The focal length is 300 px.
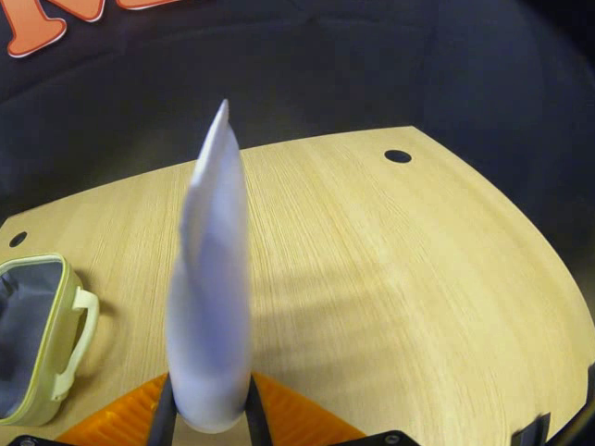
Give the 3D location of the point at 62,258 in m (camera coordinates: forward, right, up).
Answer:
(0.308, -0.312, -0.050)

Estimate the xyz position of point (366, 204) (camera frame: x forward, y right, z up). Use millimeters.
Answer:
(472, 113, 35)

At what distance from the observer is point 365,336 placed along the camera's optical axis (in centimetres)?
29.7

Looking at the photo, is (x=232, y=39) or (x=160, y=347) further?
(x=232, y=39)

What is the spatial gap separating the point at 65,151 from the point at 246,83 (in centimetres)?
38.8

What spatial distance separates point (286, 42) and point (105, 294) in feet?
1.820

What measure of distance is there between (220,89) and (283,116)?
0.458 ft

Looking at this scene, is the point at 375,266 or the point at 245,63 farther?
the point at 245,63

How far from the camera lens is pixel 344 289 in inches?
13.68

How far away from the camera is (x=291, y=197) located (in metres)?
0.489

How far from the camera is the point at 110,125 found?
449mm

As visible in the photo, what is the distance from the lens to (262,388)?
11.9 cm

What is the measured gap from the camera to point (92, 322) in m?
0.254

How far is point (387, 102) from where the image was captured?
597 millimetres

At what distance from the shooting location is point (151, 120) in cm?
47.6

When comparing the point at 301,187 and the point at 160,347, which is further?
the point at 301,187

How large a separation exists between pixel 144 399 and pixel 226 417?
38mm

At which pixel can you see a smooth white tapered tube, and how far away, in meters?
(211, 278), 0.101 meters
